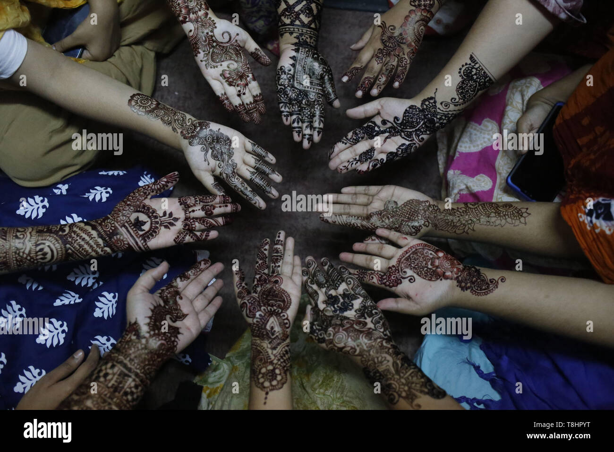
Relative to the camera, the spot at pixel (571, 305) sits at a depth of 0.629 metres.
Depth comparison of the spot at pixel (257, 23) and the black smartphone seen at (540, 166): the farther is the spot at pixel (257, 23).
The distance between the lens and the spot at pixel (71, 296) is 0.709 metres.
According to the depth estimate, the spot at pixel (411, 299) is 0.664 metres from the camera.
